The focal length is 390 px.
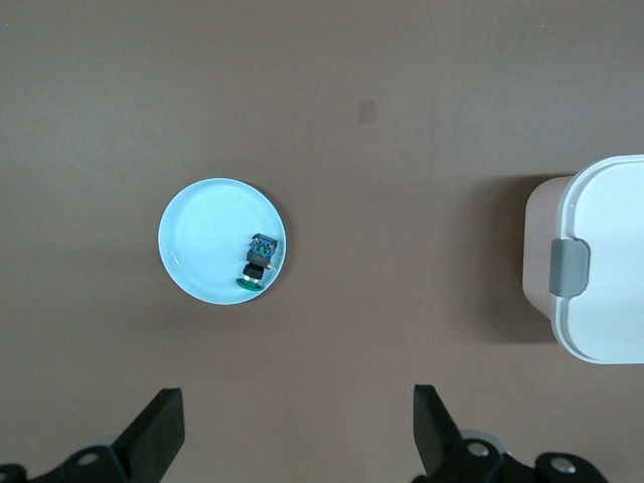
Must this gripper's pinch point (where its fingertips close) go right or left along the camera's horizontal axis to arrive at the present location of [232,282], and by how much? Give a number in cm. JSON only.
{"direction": "left", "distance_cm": 12.8}

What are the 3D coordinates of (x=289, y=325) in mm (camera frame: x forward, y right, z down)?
(595, -55, 122)

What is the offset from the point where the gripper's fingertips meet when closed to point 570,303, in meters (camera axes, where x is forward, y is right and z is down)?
(0.265, 0.282, 0.002)

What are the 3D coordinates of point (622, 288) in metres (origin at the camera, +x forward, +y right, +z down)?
(0.425, 0.327, 0.047)

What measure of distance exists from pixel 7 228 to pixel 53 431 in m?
0.332

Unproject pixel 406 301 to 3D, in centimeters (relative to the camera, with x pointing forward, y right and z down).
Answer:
(58.7, 12.2, 8.4)

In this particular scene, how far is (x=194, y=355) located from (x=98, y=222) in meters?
0.246

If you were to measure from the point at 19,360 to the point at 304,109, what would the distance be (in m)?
0.589

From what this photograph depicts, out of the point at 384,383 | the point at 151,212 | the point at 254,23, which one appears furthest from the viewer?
the point at 384,383

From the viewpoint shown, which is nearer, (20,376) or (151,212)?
(151,212)

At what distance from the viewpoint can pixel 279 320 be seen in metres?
0.594

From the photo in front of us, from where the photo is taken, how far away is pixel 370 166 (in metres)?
0.556

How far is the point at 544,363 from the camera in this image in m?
0.601

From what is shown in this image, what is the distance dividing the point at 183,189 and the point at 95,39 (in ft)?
0.765

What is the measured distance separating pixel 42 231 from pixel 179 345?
26.4 centimetres

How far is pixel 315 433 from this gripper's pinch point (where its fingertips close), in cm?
51.8

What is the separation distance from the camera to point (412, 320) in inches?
23.31

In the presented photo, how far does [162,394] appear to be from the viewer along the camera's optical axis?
5.60 inches

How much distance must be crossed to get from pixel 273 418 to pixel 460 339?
31.9cm

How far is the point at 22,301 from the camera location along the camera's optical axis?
59.3 cm

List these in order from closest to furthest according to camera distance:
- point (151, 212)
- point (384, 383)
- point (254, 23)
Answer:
1. point (254, 23)
2. point (151, 212)
3. point (384, 383)

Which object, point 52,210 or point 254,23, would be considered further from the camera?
point 52,210

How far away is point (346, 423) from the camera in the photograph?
0.621 m

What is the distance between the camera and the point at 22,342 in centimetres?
60.3

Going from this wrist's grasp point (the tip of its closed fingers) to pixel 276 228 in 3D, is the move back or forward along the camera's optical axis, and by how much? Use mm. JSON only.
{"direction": "forward", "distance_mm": 402}

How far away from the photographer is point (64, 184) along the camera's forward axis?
1.850 feet
